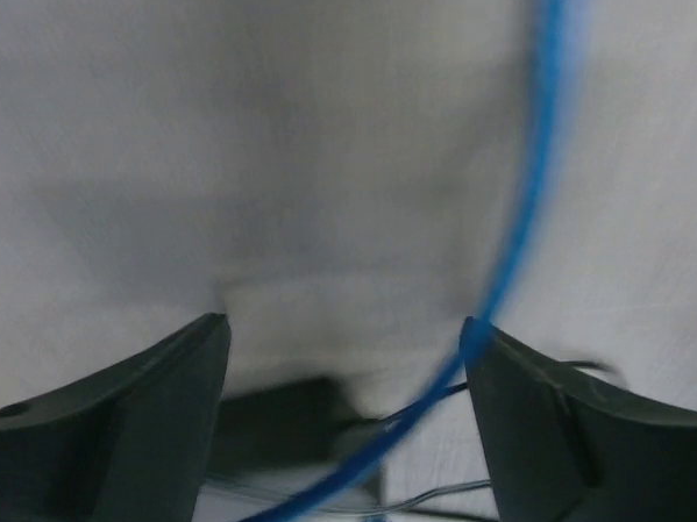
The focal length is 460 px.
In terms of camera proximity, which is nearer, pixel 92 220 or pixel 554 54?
pixel 554 54

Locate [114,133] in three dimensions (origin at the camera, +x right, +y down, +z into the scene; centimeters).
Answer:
(-5.6, -3.1, 11.0)

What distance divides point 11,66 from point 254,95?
2.06 inches

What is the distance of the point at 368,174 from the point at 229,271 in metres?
0.056

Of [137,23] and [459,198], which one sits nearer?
[137,23]

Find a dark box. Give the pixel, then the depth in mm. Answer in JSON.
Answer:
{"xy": [279, 422], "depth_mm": 178}

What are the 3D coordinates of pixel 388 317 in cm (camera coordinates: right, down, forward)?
(1.4, 2.0, 15.8)

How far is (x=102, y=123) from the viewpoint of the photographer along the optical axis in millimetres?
108

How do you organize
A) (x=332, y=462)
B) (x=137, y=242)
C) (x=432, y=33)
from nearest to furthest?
(x=432, y=33) < (x=137, y=242) < (x=332, y=462)

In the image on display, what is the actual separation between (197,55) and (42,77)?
0.117 feet

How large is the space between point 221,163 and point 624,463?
102 mm

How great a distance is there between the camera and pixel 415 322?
0.521 ft

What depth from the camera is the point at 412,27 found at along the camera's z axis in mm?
91

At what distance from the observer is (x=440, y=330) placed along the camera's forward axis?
16.2cm

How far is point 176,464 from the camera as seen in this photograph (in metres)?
0.101

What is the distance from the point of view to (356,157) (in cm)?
11.3

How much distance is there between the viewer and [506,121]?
104mm

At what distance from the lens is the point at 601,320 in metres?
0.155
